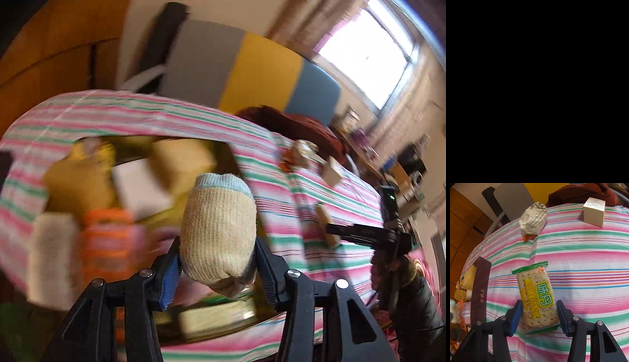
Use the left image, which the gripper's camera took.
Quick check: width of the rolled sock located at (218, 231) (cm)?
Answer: 4.7
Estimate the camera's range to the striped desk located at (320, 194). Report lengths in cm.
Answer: 37.8
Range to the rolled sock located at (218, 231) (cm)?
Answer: 9.4
